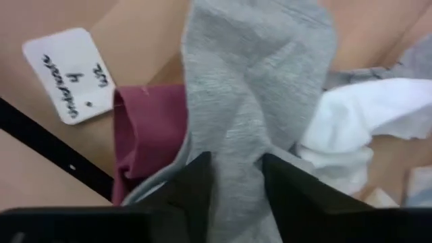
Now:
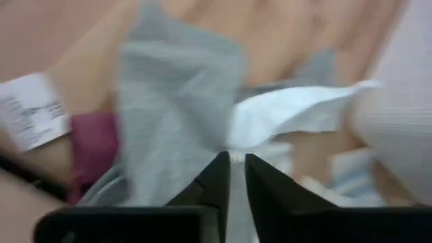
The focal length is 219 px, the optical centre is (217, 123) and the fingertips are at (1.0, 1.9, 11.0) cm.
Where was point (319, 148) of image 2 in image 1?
[400, 157]
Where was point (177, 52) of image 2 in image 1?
[258, 14]
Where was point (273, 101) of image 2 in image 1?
[372, 94]
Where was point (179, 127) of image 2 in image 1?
[251, 117]
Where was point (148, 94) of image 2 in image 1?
[219, 67]
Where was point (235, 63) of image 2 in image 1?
[327, 38]
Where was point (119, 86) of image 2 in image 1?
[185, 55]
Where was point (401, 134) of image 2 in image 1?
out of view
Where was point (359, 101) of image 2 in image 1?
out of view
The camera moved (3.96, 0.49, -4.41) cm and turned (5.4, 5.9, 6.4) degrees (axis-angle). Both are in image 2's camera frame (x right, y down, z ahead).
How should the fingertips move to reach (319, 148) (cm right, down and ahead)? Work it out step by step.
Same point in image 1: (400, 157)
Lens distortion: small
With the camera's turn undone = (400, 157) rotated by (-5.4, -5.9, -6.4) degrees = (370, 157)
Disparity in x = 370 - 319 = 51 px
Pixels from centre = 370 - 217 = 153 px
Depth = (focal length * move right - pixels from centre * move ahead) / disparity = (219 * 3.96 - 153 * (-4.41)) / 51 = (867.24 - (-674.73)) / 51 = 1541.97 / 51 = 30.2 cm
Right of the camera = (x - centre x) * depth / focal length = (319 - 217) * 30.2 / 219 = 14.1 cm
Down from the camera = (y - centre y) * depth / focal length = (148 - 123) * 30.2 / 219 = 3.4 cm
Offset = (right, down, depth) - fingertips = (14.1, 3.4, 30.2) - (1.0, 1.9, 11.0) = (13.1, 1.5, 19.2) cm
Is that point where the fingertips would close? no
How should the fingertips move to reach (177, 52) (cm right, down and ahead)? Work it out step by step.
Same point in image 1: (258, 14)
Lens distortion: small
With the camera's turn undone = (258, 14) rotated by (-5.4, -5.9, -6.4) degrees = (223, 37)
Disparity in x = 223 - 177 = 46 px
Pixels from centre = 223 - 217 = 6 px
Depth = (focal length * move right - pixels from centre * move ahead) / disparity = (219 * 3.96 - 6 * (-4.41)) / 46 = (867.24 - (-26.46)) / 46 = 893.7 / 46 = 19.4 cm
Right of the camera = (x - centre x) * depth / focal length = (177 - 217) * 19.4 / 219 = -3.5 cm
Down from the camera = (y - centre y) * depth / focal length = (52 - 123) * 19.4 / 219 = -6.3 cm
Offset = (right, down, depth) - fingertips = (-3.5, -6.3, 19.4) - (1.0, 1.9, 11.0) = (-4.5, -8.2, 8.4) cm
Is that point where the fingertips would close? no
